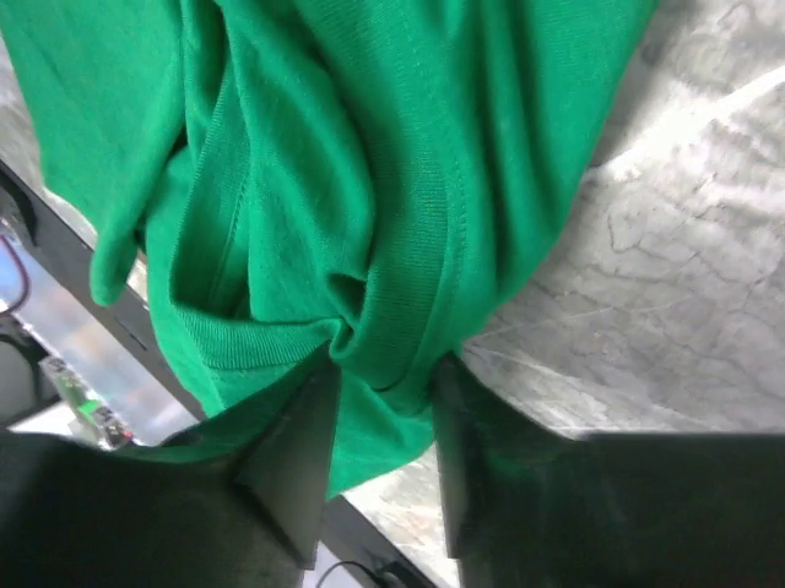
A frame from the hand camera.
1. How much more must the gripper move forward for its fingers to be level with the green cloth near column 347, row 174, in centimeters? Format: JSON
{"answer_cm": 1.2}
